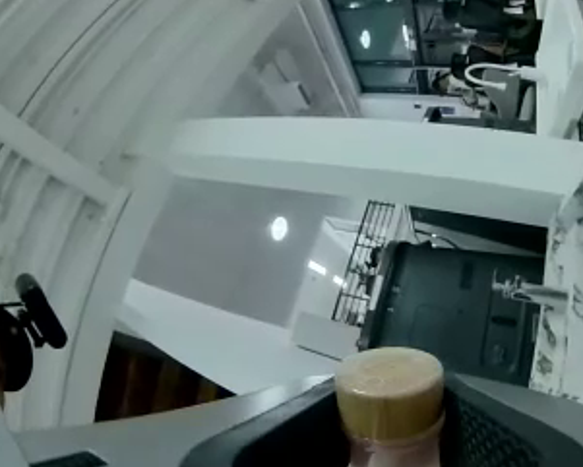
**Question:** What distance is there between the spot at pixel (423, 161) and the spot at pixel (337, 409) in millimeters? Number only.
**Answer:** 872

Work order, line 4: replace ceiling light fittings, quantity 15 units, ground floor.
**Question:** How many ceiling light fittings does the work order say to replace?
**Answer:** The work order says to replace 15 units.

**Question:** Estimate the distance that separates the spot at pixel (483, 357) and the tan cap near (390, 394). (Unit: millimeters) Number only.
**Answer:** 967

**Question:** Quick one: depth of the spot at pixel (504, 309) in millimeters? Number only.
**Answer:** 789

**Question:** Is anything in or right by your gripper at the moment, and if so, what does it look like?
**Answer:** A pinkish item with a round tan top is right by my gripper, at the bottom of the view.

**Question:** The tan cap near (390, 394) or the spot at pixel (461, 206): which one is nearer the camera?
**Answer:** tan cap near (390, 394)

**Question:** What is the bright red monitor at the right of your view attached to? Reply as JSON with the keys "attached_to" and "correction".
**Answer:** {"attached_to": "a metallic mount or arm on its back", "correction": "The monitor-like panel is dark grey or black, not bright red."}

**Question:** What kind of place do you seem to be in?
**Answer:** I seem to be in an indoor room, perhaps an office or lab, with white beams, ceiling lights and large windows.

